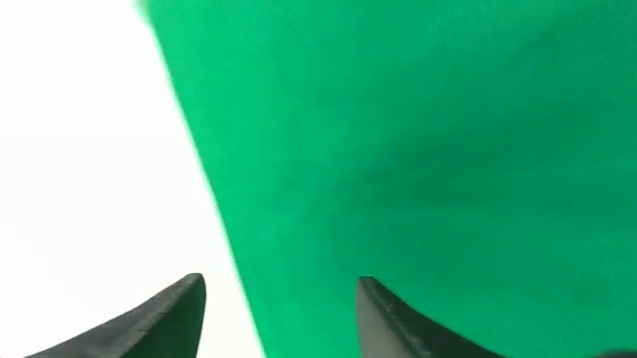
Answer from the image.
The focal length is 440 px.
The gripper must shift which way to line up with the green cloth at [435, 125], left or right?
right
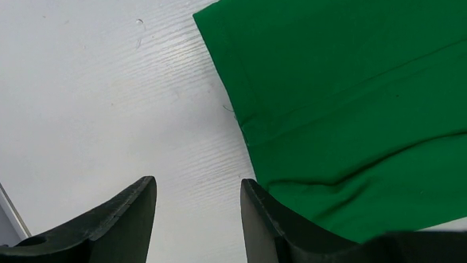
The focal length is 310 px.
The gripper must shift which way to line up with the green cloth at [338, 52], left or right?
right
